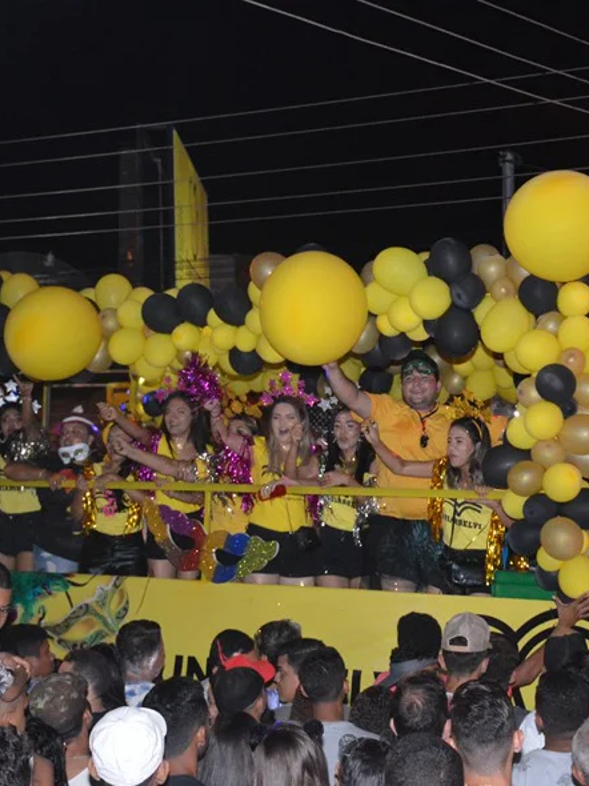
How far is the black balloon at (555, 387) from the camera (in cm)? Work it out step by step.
Endpoints: (558, 363), (558, 405)
True size ~ 25.0 cm
Apparent size = 405 - 363 = 42 px
Focal length ~ 1310 px
Depth = focal length * true size / apparent size = 1310 * 25.0 / 42 = 779.8 cm
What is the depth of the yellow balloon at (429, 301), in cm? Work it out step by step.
Endpoints: (407, 298), (452, 298)
True size ~ 27.9 cm
Apparent size = 452 - 407 = 45 px
Depth = focal length * true size / apparent size = 1310 * 27.9 / 45 = 812.2 cm
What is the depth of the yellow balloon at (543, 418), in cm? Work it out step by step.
Endpoints: (523, 419), (564, 419)
True size ~ 24.4 cm
Apparent size = 564 - 523 = 41 px
Depth = focal length * true size / apparent size = 1310 * 24.4 / 41 = 779.6 cm
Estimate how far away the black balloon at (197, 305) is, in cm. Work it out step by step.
Endpoints: (195, 283), (195, 325)
True size ~ 30.7 cm
Apparent size = 325 - 283 = 42 px
Depth = focal length * true size / apparent size = 1310 * 30.7 / 42 = 957.5 cm
